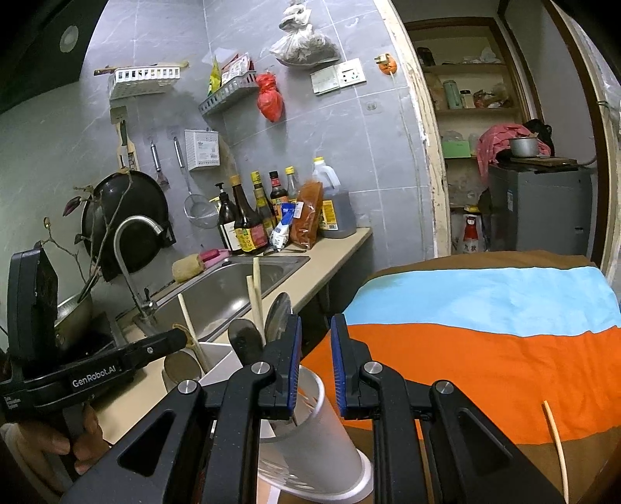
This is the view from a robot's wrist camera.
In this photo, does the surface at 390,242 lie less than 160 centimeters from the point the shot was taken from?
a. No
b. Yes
b
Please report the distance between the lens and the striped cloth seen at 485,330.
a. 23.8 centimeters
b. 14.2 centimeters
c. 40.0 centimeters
a
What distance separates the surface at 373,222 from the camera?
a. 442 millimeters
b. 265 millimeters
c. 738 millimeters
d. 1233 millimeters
c
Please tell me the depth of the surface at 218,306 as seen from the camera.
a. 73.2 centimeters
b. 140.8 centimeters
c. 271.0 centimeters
a
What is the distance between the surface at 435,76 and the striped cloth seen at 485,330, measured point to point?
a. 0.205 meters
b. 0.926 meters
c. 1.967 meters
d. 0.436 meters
c
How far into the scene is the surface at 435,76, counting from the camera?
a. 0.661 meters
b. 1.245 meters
b
